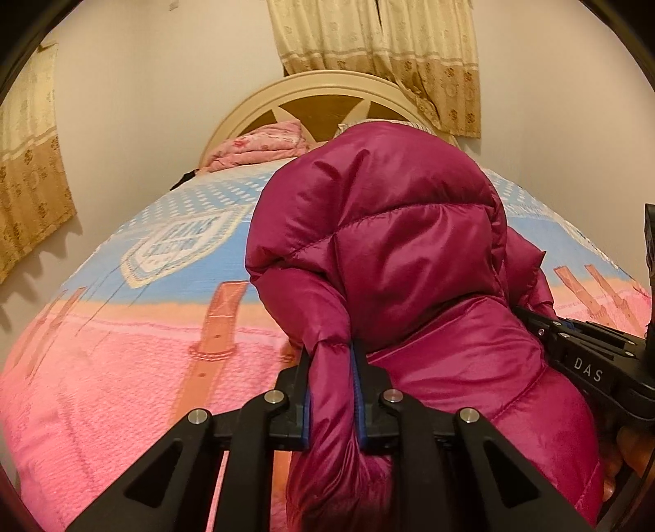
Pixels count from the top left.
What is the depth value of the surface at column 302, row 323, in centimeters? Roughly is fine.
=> Around 11 cm.
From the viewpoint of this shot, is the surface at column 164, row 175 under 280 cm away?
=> yes
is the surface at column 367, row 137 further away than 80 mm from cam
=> yes
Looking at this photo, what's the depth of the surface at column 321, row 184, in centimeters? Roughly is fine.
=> Approximately 11 cm.
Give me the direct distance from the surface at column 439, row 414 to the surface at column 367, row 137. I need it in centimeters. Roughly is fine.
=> Looks like 13 cm.
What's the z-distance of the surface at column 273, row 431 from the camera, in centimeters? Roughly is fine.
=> Approximately 6 cm.
